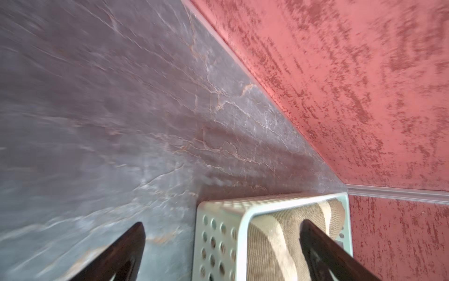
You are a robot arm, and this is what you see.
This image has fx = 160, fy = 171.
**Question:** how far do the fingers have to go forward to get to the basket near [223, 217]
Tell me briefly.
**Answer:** Roughly 3.5 centimetres.

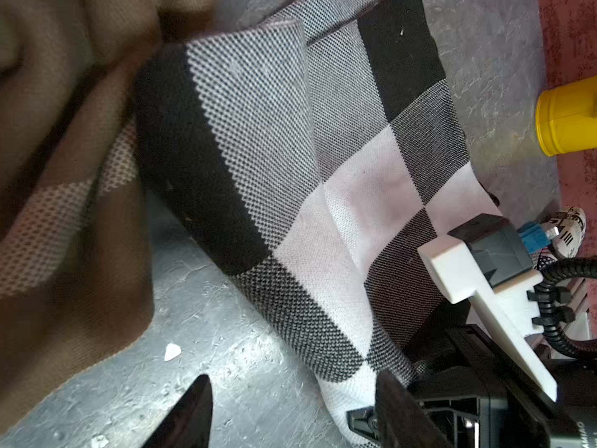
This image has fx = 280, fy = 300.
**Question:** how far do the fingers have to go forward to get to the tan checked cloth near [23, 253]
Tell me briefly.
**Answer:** Roughly 2.4 centimetres.

